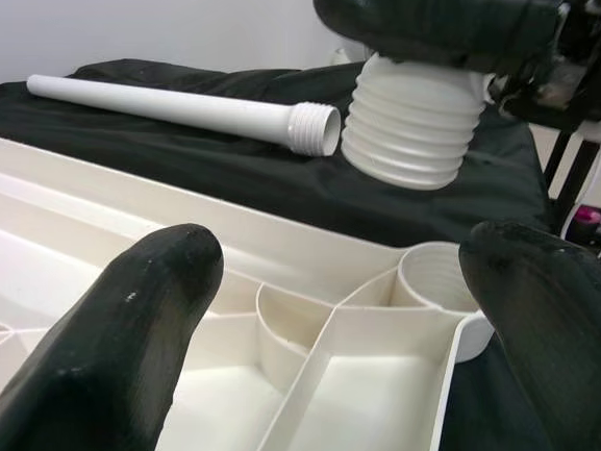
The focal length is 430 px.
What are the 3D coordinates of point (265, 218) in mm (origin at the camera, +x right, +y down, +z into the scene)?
(-23, -4, 274)

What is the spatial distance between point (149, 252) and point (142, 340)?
0.063ft

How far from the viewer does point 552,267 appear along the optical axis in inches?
2.75

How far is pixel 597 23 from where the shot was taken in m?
0.12

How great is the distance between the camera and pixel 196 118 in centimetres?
44.2

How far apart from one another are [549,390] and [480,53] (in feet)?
0.31

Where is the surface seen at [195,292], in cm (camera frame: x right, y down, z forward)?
(-2.1, 1.3, 8.5)

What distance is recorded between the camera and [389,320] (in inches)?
8.02

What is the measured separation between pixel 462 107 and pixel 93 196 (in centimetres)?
27.7

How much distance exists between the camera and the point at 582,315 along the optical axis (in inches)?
2.42

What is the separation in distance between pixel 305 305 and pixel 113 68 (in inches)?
21.45

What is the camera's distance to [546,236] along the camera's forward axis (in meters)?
0.08

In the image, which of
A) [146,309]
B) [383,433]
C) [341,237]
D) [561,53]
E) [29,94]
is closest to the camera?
[146,309]

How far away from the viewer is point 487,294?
90 millimetres

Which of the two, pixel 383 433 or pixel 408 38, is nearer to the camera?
pixel 408 38

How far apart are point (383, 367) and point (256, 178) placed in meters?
0.21

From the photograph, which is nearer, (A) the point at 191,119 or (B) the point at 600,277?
(B) the point at 600,277

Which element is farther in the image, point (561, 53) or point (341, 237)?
point (341, 237)

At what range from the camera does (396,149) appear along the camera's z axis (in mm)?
160

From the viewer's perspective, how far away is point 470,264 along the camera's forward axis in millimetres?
98

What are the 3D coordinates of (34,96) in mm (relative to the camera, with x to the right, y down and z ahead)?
(-348, -169, 552)

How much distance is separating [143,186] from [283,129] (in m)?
0.15

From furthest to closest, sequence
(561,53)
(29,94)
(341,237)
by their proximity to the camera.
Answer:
(29,94)
(341,237)
(561,53)
